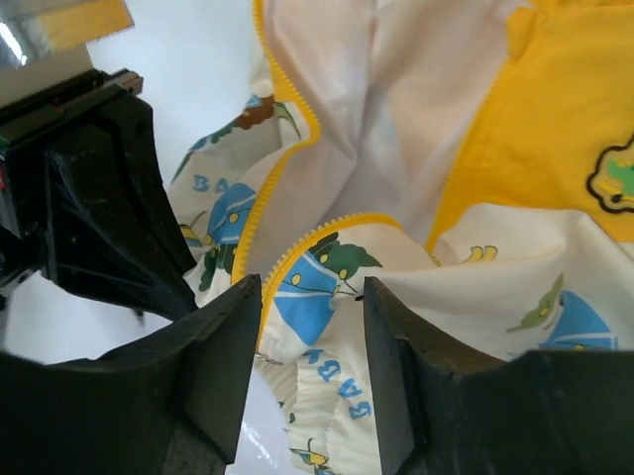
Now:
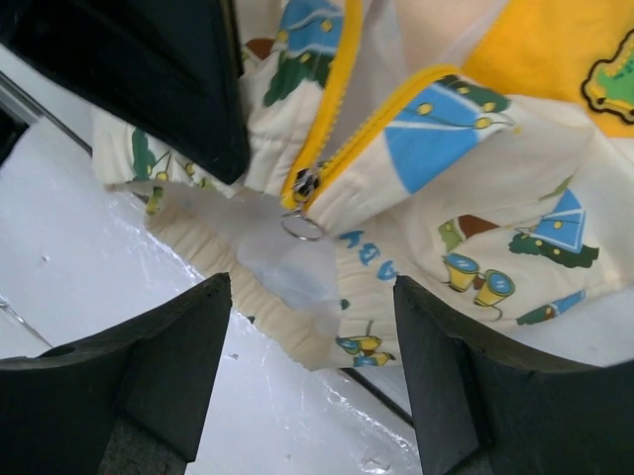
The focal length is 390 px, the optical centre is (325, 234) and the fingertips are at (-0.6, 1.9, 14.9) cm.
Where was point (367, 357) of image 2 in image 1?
[324, 470]
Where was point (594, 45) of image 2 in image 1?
[600, 129]
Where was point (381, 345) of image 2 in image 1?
[328, 462]
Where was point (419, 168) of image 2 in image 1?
[306, 327]
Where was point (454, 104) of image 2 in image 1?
[317, 273]
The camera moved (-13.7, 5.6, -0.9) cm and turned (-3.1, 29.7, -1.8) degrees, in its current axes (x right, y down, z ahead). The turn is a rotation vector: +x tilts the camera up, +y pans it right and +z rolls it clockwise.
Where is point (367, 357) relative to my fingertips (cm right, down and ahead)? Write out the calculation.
Same point in image 1: (324, 470)
Lens distortion: small
With the camera's turn undone = (324, 470) rotated by (3.1, -29.7, 1.8) degrees = (96, 472)
Parallax in x = 96 - 367 = -271 px
Pixels from centre = 96 - 325 = -229 px
Depth = (focal length × move right - pixels from centre × move ahead) / parallax = (390 × (-13.7) - (-229) × (-0.9)) / (-271) = (-5343 - 206.1) / (-271) = -5549.1 / (-271) = 20.5 cm
Right of the camera = (x - centre x) × depth / focal length = (367 - 325) × 20.5 / 390 = 2.2 cm
Down from the camera = (y - centre y) × depth / focal length = (357 - 234) × 20.5 / 390 = 6.5 cm
Offset = (right, down, depth) - fingertips = (2.2, 6.5, 20.5) - (-0.6, 1.9, 14.9) = (2.8, 4.6, 5.6) cm
Between the fingers? no
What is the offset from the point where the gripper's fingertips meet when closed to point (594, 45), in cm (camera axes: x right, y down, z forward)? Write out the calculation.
Same point in image 1: (600, 129)
Lens distortion: small
With the camera's turn undone = (600, 129) rotated by (3.1, -29.7, 1.8) degrees = (367, 131)
Parallax in x = 367 - 594 = -227 px
Pixels from centre = 367 - 325 = 42 px
Depth = (focal length × move right - pixels from centre × move ahead) / parallax = (390 × (-13.7) - 42 × (-0.9)) / (-227) = (-5343 - (-37.8)) / (-227) = -5305.2 / (-227) = 23.4 cm
Right of the camera ≈ 16.4 cm
Down from the camera ≈ -11.5 cm
Offset = (right, down, depth) - fingertips = (16.4, -11.5, 23.4) - (-0.6, 1.9, 14.9) = (17.0, -13.4, 8.5) cm
Between the fingers? no
